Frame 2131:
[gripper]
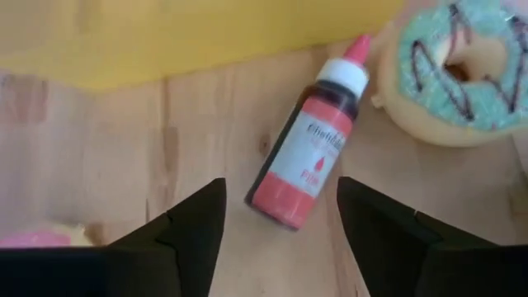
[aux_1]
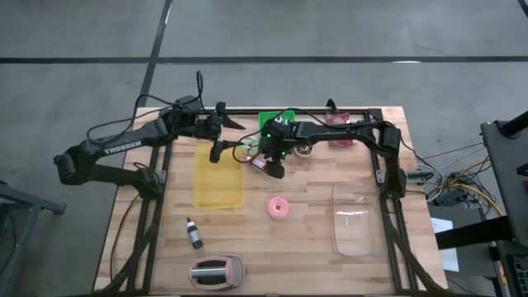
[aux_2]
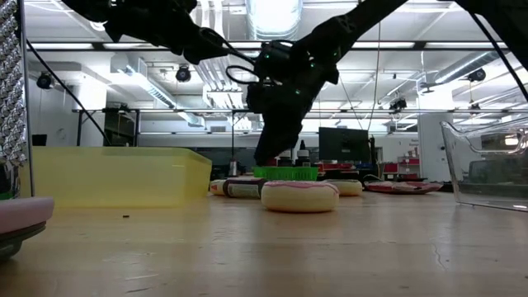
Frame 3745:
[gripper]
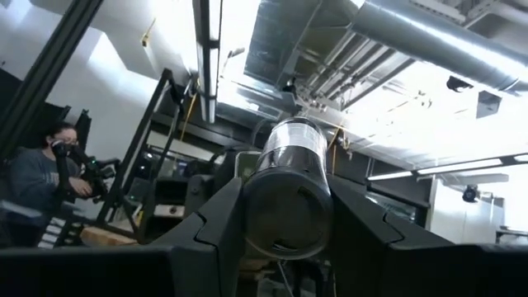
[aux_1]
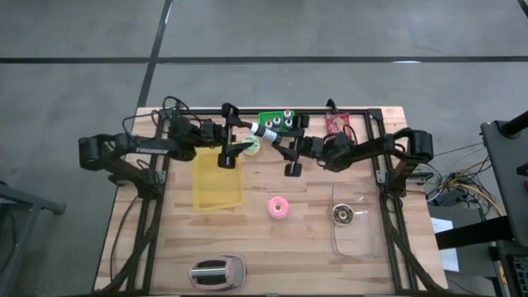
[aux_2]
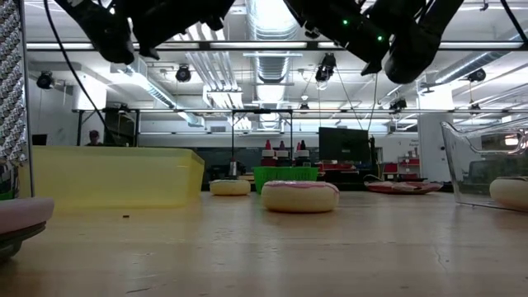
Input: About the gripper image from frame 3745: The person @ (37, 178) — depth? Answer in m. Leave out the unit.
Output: 1.581
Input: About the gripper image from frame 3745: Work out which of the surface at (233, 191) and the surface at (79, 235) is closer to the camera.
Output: surface at (233, 191)
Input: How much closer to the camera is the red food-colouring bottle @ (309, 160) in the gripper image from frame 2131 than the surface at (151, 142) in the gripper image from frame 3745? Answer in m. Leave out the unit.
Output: 4.064
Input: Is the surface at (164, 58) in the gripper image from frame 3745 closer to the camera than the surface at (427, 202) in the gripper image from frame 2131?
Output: no
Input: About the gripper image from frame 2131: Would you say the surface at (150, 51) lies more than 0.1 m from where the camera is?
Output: yes
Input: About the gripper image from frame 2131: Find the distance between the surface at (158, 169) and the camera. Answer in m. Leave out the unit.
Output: 0.184
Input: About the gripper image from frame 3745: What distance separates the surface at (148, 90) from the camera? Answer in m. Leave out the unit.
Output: 3.921
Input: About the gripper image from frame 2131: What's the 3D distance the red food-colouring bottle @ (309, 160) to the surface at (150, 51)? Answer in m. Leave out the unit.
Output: 0.110
